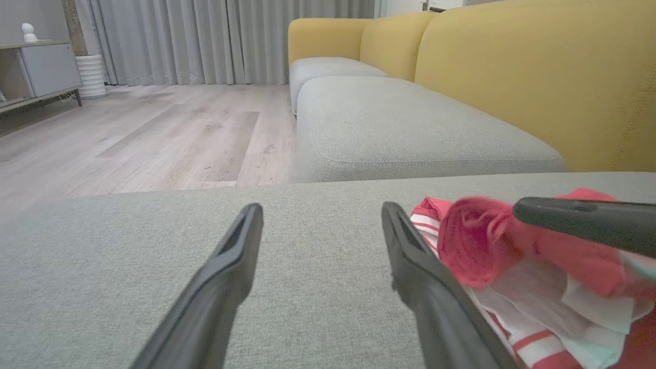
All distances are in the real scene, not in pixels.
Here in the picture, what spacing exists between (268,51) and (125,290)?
11.537ft

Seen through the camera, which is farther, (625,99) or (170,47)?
(170,47)

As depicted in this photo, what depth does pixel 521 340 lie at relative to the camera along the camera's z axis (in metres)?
0.164

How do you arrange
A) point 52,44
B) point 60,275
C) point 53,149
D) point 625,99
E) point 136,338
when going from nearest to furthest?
1. point 136,338
2. point 60,275
3. point 625,99
4. point 53,149
5. point 52,44

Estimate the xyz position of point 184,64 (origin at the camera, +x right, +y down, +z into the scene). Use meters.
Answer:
(-1.584, -1.321, 3.273)

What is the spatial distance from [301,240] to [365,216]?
7.6 centimetres

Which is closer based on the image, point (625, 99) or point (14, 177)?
point (625, 99)

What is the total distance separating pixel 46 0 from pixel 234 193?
331.0cm

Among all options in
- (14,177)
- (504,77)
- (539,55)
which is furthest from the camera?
(14,177)

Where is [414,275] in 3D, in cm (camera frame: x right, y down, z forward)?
(2.3, 2.4, 7.9)

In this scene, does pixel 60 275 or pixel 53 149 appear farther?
pixel 53 149

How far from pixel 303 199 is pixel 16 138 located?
2.219 metres

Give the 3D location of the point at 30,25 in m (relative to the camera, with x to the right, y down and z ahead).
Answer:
(-2.154, -1.156, 2.034)

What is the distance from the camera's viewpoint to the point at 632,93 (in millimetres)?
571

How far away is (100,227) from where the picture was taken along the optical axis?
29.6cm

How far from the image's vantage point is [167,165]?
1.338 m

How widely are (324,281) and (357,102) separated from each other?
2.384 ft

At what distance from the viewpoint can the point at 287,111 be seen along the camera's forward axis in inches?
90.22

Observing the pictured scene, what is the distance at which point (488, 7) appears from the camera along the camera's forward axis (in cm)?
105.7

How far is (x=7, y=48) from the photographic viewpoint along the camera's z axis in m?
1.727

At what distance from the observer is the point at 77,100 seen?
2354 mm

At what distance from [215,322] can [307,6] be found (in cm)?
366.4

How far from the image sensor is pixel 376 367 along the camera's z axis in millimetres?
168
